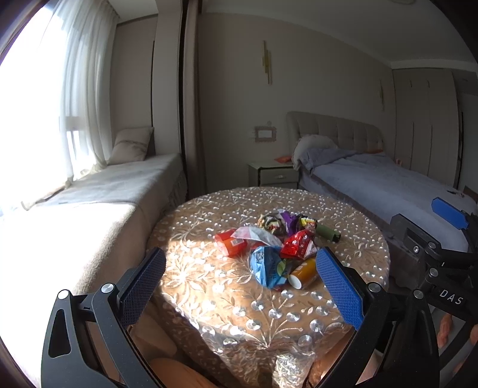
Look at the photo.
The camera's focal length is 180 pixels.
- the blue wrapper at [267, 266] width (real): 6 centimeters
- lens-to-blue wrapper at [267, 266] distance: 32 centimeters
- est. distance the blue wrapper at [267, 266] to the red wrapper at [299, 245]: 8 centimeters
